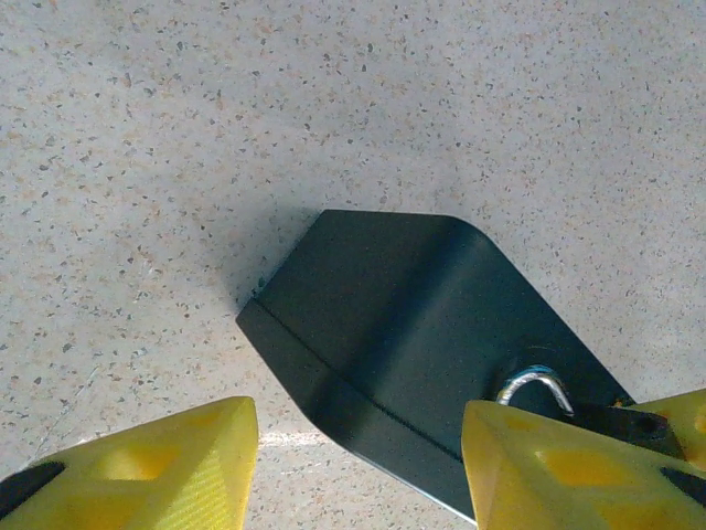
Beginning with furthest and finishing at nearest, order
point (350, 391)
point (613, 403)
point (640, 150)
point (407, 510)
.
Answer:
1. point (640, 150)
2. point (407, 510)
3. point (613, 403)
4. point (350, 391)

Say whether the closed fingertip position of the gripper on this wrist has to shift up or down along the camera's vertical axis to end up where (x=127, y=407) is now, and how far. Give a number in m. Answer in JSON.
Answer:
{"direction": "down", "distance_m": 0.038}

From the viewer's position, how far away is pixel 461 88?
26.4cm

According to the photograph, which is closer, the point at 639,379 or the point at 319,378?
the point at 319,378

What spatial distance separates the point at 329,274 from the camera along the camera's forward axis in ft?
0.590

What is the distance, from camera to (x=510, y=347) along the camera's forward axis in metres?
0.143

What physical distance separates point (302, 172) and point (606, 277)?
0.885 feet

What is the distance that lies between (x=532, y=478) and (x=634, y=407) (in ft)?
0.388

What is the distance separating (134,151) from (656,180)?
0.391m

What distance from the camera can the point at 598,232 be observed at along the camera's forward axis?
0.337 meters

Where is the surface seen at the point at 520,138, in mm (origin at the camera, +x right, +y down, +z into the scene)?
(113, -85, 289)

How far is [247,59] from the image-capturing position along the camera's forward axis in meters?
0.211

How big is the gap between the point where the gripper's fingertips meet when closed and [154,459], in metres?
0.041

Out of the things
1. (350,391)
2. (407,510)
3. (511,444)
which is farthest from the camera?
(407,510)

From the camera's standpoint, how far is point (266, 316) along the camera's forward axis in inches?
7.88

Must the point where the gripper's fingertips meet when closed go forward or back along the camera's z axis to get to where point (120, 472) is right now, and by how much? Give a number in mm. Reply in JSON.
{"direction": "back", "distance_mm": 25}

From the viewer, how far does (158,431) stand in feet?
0.241

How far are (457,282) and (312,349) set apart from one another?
0.182 feet

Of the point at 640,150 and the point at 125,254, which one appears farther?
the point at 640,150

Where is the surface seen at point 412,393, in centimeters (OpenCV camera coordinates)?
(1.8, 3.9, 12.9)

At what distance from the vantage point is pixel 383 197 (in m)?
0.254

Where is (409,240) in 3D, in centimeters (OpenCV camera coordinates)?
(1.9, -0.8, 14.7)

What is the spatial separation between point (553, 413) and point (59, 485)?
0.480 feet

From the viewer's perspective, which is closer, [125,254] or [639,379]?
[125,254]

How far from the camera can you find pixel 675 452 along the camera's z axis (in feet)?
0.451

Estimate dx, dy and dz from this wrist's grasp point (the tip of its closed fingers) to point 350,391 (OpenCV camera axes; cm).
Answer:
(-0.2, 0.3, 3.3)

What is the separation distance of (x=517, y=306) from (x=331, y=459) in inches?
7.12
